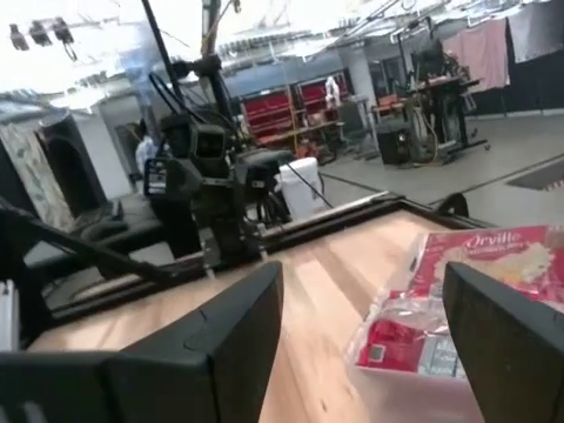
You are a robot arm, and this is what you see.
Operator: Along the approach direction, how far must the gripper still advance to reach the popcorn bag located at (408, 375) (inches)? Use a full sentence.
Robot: The gripper's remaining advance to be level with the popcorn bag located at (408, 375) is 4.5 inches.
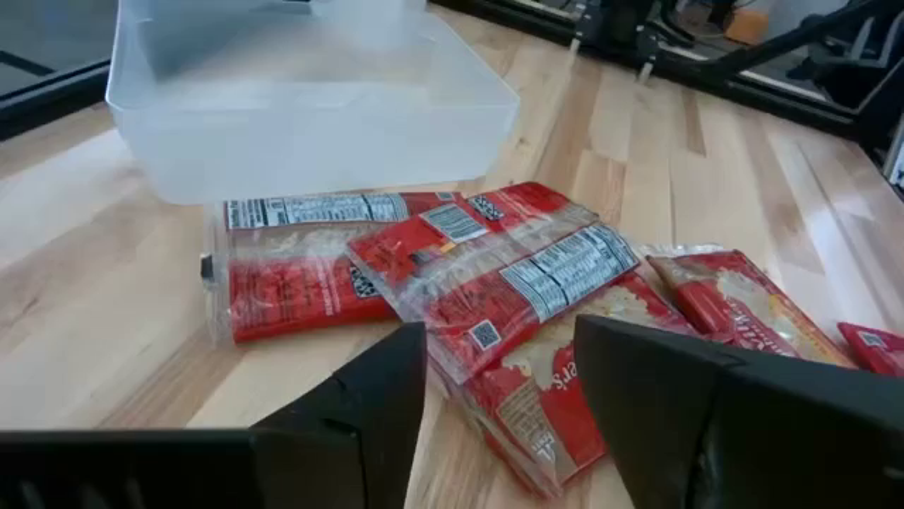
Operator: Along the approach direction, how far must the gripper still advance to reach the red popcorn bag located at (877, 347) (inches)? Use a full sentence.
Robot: The gripper's remaining advance to be level with the red popcorn bag located at (877, 347) is 7.5 inches.
